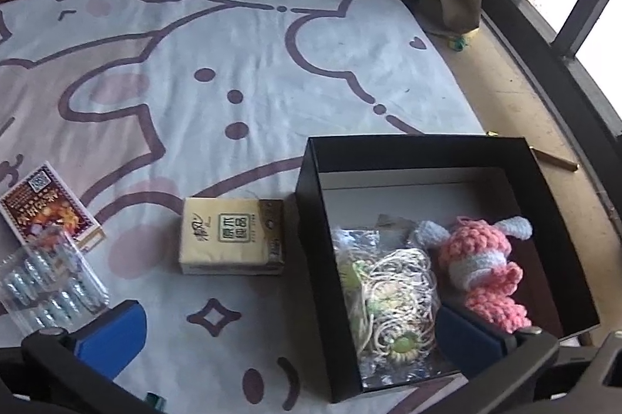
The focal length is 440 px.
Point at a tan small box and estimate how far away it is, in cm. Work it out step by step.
Location: (227, 236)
Edges: (181, 235), (282, 236)
Size in pixels = sqrt((282 - 181)^2 + (236 - 235)^2) = 101 px
True size: about 7.2 cm
Distance from the camera = focal length * true size / size in pixels = 440 * 7.2 / 101 = 31.4 cm
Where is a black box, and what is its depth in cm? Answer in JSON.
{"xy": [355, 178], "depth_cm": 35.1}
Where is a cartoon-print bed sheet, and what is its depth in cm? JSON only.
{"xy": [159, 88], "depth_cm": 40.2}
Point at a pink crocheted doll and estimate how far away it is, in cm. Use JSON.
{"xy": [472, 255], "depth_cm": 29.8}
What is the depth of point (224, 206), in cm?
31.8
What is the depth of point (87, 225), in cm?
30.3
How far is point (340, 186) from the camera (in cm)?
35.5
